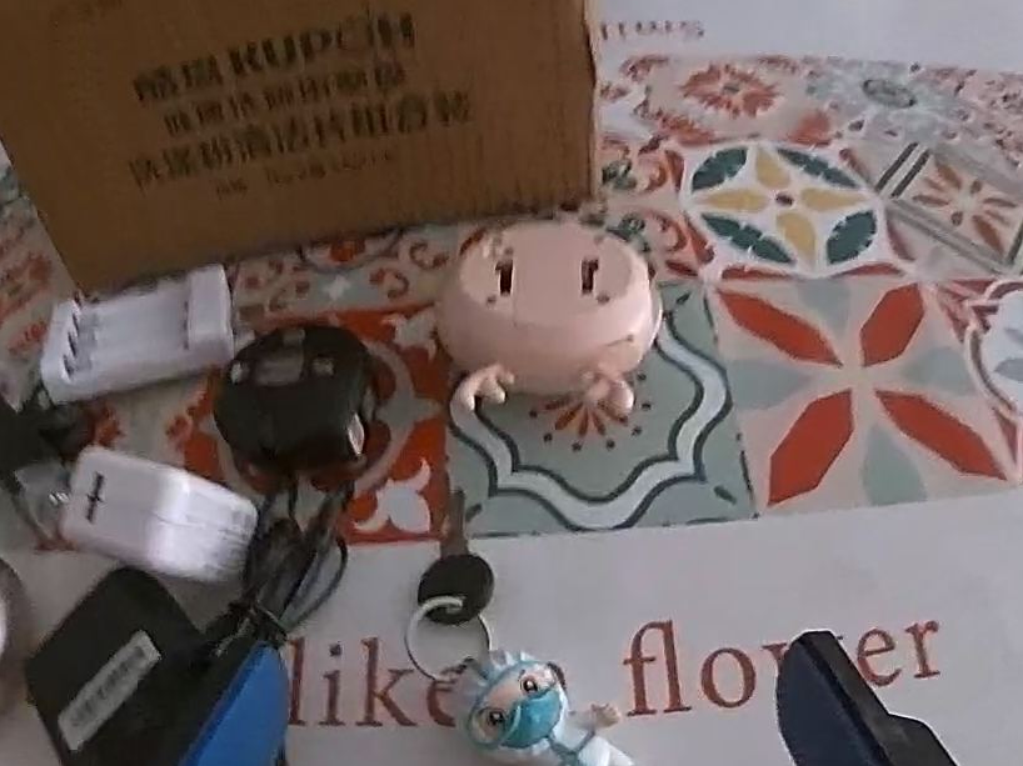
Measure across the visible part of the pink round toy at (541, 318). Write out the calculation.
Actual span ≈ 6.7 cm
Edge pixels: (437, 318), (659, 318)
Apparent span = 659 − 437 = 222 px
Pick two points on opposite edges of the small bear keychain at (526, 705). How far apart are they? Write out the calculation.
Actual span ≈ 2.6 cm
Edge pixels: (475, 749), (563, 676)
Apparent span = √((563 − 475)² + (749 − 676)²) = 114 px
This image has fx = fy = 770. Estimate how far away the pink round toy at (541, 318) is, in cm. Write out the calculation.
Distance = focal length × actual span ÷ apparent span = 770 × 6.7 ÷ 222 = 23.2 cm
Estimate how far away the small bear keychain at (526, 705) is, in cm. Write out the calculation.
Distance = focal length × actual span ÷ apparent span = 770 × 2.6 ÷ 114 = 17.6 cm
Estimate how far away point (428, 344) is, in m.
0.266
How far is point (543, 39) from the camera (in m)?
0.238
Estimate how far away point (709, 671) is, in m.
0.191
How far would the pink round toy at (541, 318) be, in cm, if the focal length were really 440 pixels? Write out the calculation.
Distance = focal length × actual span ÷ apparent span = 440 × 6.7 ÷ 222 = 13.3 cm
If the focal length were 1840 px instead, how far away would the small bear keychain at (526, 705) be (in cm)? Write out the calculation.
Distance = focal length × actual span ÷ apparent span = 1840 × 2.6 ÷ 114 = 42.0 cm
